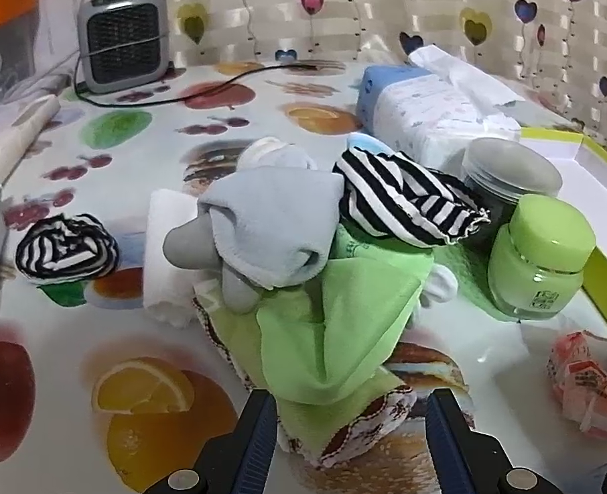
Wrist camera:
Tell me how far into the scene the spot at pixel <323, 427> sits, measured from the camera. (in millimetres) about 141 mm
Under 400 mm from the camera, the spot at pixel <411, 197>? yes
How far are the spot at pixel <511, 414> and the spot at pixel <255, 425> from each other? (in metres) about 0.143 m
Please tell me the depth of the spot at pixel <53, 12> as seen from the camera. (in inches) about 22.5 in
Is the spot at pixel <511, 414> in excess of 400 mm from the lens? no
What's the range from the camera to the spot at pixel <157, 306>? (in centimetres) about 19.9 cm
